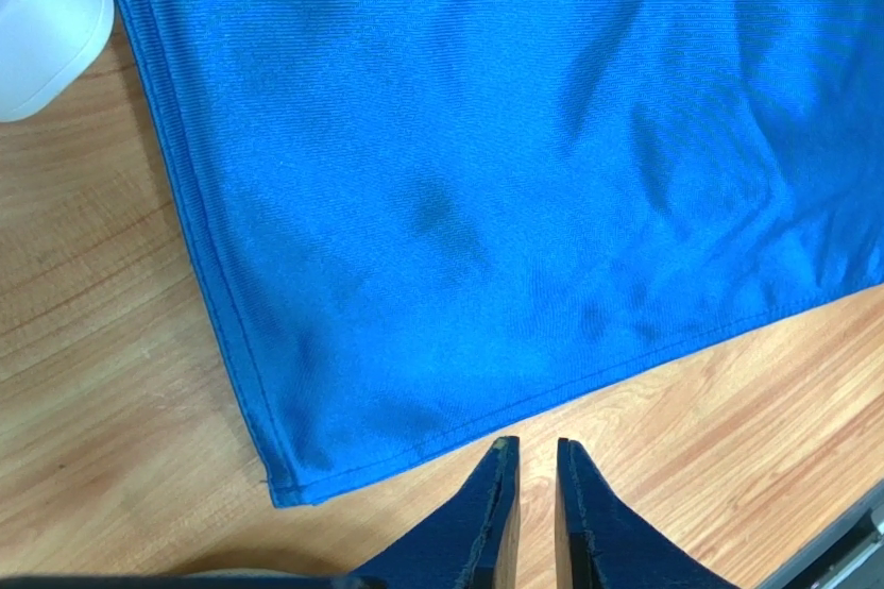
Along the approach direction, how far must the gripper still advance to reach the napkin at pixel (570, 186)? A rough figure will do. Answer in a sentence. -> The fingertips would draw level with the napkin at pixel (570, 186) after a forward move of 8 cm.
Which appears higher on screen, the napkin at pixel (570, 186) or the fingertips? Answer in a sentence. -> The napkin at pixel (570, 186) is higher in the image.
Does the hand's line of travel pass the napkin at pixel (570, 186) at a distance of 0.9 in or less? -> yes
